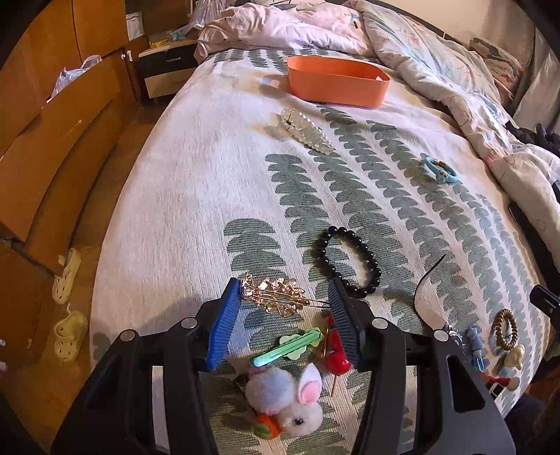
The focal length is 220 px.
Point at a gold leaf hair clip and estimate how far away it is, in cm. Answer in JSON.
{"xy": [280, 300], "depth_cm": 11.5}
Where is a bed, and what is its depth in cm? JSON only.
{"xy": [175, 195], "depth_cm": 21.2}
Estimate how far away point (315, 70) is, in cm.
39.3
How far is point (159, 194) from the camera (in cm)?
21.7
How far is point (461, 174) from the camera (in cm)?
28.5
